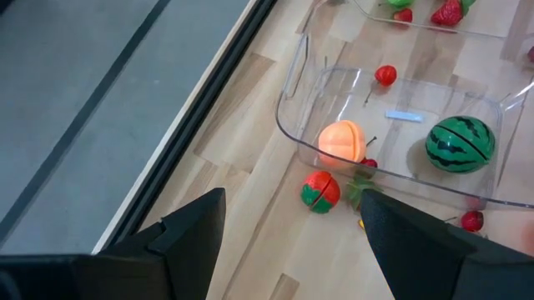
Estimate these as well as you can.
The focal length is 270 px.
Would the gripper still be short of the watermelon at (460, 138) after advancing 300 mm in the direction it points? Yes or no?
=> no
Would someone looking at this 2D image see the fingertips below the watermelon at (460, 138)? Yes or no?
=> yes
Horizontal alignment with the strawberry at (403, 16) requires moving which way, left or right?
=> right
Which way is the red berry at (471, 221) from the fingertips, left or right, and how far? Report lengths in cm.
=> right 20.2
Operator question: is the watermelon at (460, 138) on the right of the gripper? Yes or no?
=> yes
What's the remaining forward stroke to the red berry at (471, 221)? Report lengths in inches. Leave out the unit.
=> 5.7
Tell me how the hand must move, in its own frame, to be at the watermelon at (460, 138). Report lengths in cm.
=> right 18.0; down 2.2; forward 16.0
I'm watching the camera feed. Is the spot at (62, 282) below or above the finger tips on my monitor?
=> below
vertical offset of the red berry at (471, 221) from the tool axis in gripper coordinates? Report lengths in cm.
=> down 10.8
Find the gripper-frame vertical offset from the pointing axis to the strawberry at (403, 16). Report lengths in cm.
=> up 10.7
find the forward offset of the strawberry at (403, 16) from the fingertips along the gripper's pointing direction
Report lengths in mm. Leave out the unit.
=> 313
